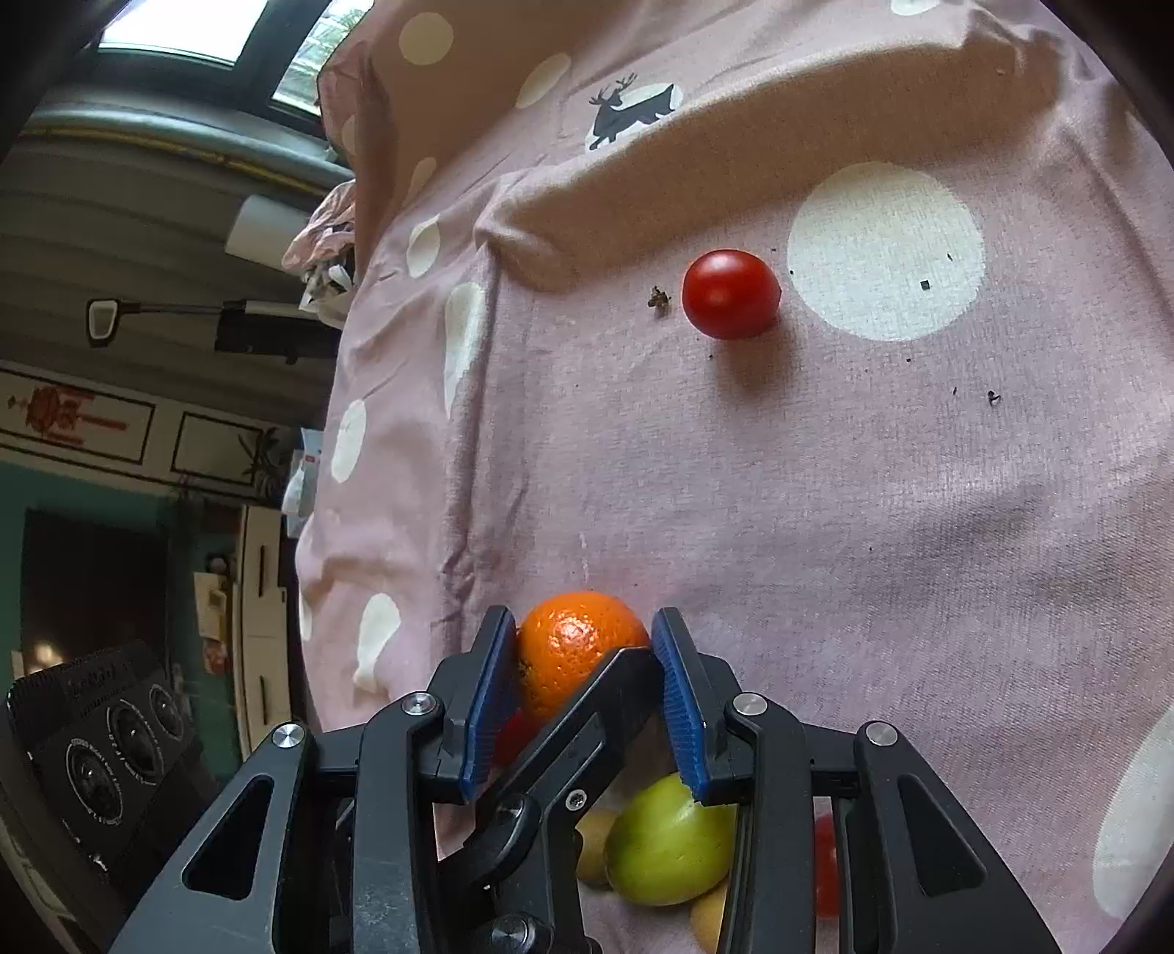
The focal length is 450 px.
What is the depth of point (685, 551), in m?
0.131
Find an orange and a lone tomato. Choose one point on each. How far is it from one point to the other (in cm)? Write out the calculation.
Orange: at (576, 646), depth ~ 10.8 cm
Lone tomato: at (730, 293), depth ~ 11.1 cm
Offset across the image ~ 10.2 cm
Depth offset = 11.1 - 10.8 = 0.3 cm
Total distance = sqrt(offset across the image**2 + depth offset**2) = sqrt(10.2**2 + 0.3**2) = 10.2 cm
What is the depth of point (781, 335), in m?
0.120
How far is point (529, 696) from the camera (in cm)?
10.9
